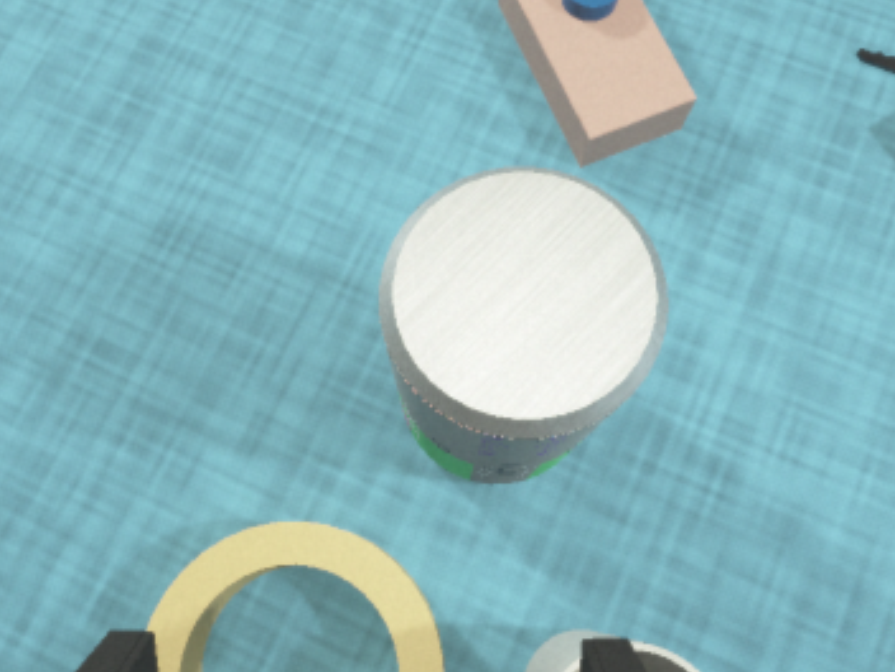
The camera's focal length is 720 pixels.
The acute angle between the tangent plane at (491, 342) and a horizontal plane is 0 deg.
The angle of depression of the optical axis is 72 deg.
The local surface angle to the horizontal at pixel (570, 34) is 1 deg.
